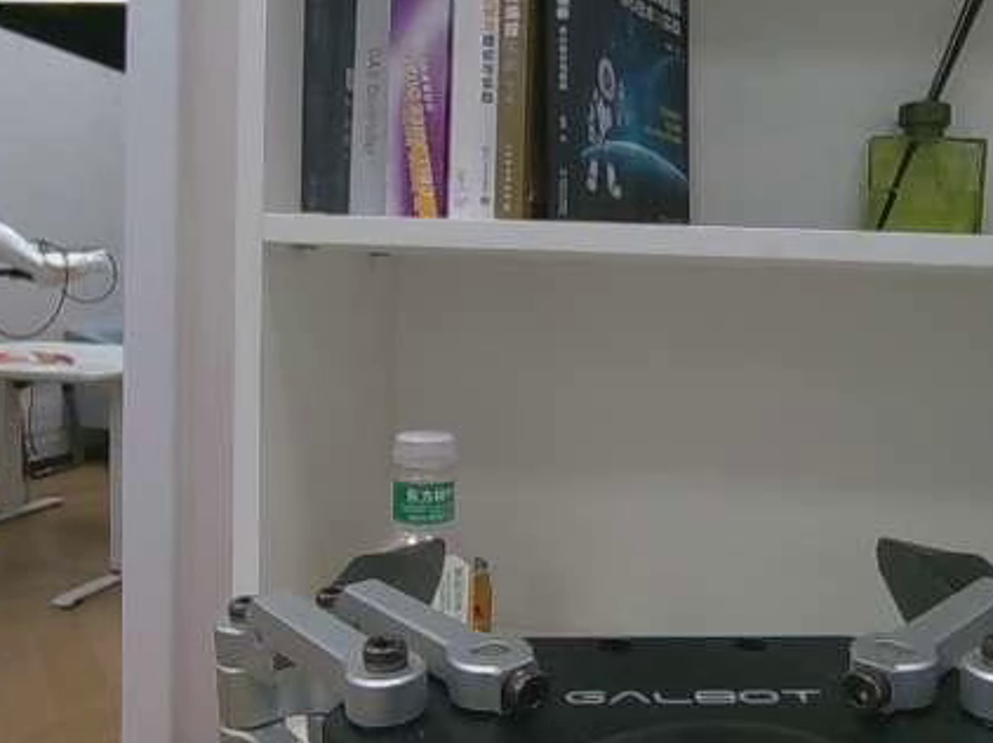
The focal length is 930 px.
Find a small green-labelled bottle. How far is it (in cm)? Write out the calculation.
Pixel: (923, 179)
Opposite edges: (867, 162), (985, 169)
Size in the image = sqrt((985 - 867)^2 + (169 - 162)^2) = 118 px
Real size ≈ 9.0 cm
Distance from the camera = focal length * real size / size in the image = 930 * 9.0 / 118 = 70.9 cm
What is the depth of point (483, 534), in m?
0.82
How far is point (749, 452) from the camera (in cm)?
79.4
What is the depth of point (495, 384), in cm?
81.7
